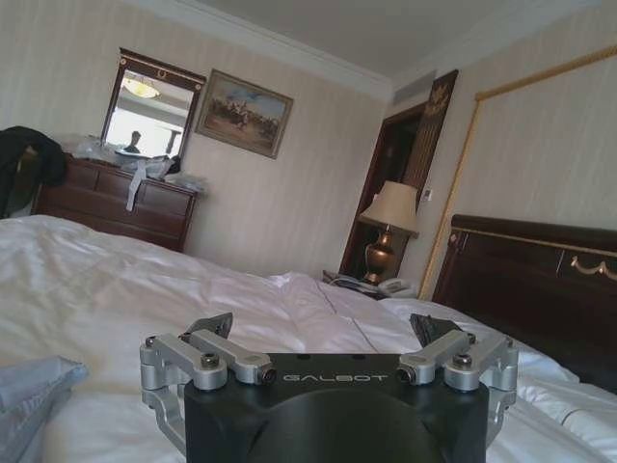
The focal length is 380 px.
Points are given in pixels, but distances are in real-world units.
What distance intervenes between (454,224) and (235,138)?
225.4 centimetres

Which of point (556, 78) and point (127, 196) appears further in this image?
point (127, 196)

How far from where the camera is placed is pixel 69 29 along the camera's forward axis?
3.224 m

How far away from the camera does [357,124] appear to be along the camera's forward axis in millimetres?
3872

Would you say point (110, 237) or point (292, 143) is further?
point (292, 143)

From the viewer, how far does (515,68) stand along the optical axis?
7.079 feet

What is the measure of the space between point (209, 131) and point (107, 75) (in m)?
0.989

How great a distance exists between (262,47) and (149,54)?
1.030 m

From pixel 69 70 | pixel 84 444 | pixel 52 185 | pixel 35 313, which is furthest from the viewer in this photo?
pixel 69 70

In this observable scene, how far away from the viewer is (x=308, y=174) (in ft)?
12.554

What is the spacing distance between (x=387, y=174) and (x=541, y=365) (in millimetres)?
2731

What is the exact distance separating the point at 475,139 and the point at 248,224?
220.8 centimetres

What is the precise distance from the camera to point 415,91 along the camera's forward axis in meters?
3.335

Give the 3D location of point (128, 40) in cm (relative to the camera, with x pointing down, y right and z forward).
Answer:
(-172.4, -155.7, 333.4)

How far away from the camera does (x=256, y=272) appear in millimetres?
3825

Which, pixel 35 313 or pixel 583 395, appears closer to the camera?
pixel 35 313

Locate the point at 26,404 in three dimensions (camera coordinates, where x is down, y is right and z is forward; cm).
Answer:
(20.4, -33.1, 44.8)

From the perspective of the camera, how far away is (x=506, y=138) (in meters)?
2.076

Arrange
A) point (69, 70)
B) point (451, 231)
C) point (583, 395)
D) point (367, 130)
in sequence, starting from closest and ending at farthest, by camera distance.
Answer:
point (583, 395) < point (451, 231) < point (69, 70) < point (367, 130)

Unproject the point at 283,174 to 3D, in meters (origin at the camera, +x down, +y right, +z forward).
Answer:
(-0.602, -0.196, 3.773)

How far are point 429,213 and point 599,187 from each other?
1.183m

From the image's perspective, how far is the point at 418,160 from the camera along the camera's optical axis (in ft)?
9.643

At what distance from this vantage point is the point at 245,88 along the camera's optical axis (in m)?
3.585
